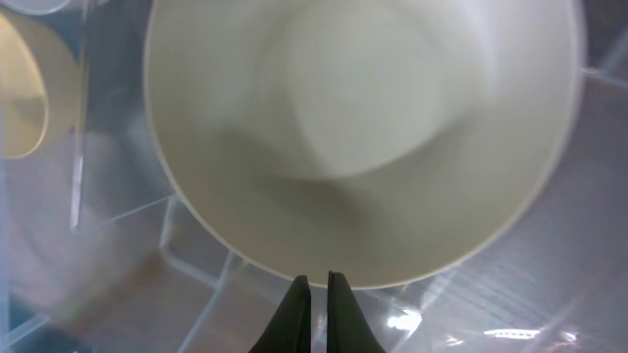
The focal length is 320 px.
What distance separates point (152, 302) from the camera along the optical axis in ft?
1.141

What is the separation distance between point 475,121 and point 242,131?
140 mm

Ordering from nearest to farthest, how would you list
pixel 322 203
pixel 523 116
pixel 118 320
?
1. pixel 523 116
2. pixel 322 203
3. pixel 118 320

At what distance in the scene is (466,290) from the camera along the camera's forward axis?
25.2 cm

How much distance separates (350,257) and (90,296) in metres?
0.353

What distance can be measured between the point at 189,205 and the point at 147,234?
170 mm

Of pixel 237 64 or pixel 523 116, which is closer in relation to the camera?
pixel 523 116

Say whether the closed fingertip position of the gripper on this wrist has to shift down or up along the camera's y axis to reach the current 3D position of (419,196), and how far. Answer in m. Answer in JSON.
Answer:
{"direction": "up", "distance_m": 0.022}

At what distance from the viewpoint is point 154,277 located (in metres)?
0.334

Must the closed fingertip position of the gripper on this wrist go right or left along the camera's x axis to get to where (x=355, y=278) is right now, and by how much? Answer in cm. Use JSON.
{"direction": "right", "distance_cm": 2.5}

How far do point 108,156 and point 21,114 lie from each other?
7.7 cm

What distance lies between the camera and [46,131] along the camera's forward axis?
0.828 feet

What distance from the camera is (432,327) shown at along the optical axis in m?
0.269

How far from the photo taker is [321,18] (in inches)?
7.56

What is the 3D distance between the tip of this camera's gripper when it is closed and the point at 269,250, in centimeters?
9.4

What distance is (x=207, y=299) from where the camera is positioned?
32.5cm

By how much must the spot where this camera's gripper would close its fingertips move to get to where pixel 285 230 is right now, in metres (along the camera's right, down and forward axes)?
(-0.016, -0.001, 0.101)

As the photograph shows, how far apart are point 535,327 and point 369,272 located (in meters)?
0.173

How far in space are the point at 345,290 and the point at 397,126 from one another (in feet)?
0.469

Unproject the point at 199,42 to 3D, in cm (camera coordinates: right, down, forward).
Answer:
(-6.4, -7.7, 18.3)

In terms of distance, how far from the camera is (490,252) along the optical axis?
23.7 centimetres

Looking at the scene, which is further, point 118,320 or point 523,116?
point 118,320

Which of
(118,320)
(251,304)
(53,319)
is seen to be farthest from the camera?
(53,319)

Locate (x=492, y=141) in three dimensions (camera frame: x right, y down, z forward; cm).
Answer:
(9.8, -1.8, 17.1)

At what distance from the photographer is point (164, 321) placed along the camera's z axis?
1.157 feet

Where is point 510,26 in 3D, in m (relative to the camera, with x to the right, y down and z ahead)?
(0.096, -0.071, 0.151)

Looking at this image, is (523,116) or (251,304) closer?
(523,116)
